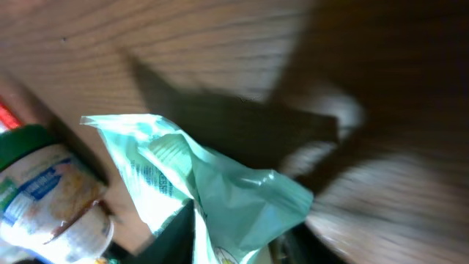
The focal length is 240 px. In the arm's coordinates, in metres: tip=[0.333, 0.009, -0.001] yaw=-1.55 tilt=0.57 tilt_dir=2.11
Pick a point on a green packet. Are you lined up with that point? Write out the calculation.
Green packet: at (251, 202)
Spot straight below the gripper: (247, 193)
Offset right in the picture ~ 0.008 m
Offset up in the picture ~ 0.018 m (measured parallel to the ground, though from here the point appears below the landing spot)
Picture right, in the arm's axes = (cos(yaw), sin(yaw)) = (cos(-1.55), sin(-1.55)) = (0.021, -1.000)
Picture up, in the arm's axes = (-sin(yaw), cos(yaw)) = (1.000, 0.021)
Move = offset right * picture right + offset up * picture up = 0.008 * (0.021, -1.000) + 0.018 * (1.000, 0.021) = (0.018, -0.008) m
New position = tip + move = (0.333, 0.009) + (0.018, -0.008) = (0.351, 0.001) m
Distance to move = sqrt(0.018**2 + (-0.008)**2) = 0.01970 m
Lined up (within 0.02 m)? 0.01970 < 0.02, so yes
